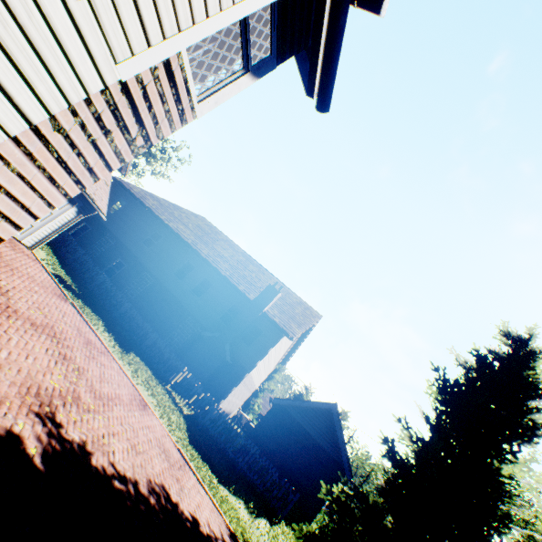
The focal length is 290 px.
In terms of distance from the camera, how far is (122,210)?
2408 centimetres

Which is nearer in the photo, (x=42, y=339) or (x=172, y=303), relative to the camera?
(x=42, y=339)

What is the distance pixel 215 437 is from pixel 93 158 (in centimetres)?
1438

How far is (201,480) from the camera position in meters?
9.88

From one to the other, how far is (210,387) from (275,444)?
196 inches

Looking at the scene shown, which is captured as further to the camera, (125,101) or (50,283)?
(50,283)

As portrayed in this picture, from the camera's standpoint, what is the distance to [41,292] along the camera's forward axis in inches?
396

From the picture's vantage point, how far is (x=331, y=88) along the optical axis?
468 cm

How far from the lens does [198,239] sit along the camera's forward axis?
24.1m

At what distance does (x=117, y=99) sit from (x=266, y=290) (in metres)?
17.5

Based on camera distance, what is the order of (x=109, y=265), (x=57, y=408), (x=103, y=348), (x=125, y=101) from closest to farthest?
(x=125, y=101) < (x=57, y=408) < (x=103, y=348) < (x=109, y=265)

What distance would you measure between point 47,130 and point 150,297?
63.2ft

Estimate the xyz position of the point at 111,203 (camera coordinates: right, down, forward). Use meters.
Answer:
(-13.57, -5.75, 24.42)

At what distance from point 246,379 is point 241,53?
1823cm

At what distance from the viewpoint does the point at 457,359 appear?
14845 mm

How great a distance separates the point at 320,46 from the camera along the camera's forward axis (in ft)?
14.0

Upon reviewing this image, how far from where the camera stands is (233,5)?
2813 mm

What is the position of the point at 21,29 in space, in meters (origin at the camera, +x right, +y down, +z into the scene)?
(-1.62, -1.56, 1.85)

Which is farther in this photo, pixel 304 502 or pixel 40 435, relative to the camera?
pixel 304 502

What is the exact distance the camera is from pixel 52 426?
523 cm

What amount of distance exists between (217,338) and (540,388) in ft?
51.8

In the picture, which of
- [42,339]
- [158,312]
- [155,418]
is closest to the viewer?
[42,339]

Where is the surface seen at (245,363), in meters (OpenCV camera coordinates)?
(-1.65, 5.92, 18.58)
